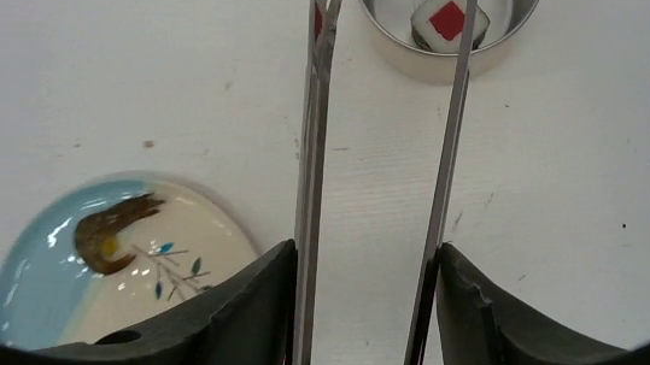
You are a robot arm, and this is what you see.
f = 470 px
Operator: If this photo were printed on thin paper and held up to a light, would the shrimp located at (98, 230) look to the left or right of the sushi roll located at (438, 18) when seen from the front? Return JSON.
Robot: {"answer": "left"}
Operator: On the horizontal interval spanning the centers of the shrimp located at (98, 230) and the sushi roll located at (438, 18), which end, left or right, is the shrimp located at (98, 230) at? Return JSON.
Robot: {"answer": "left"}
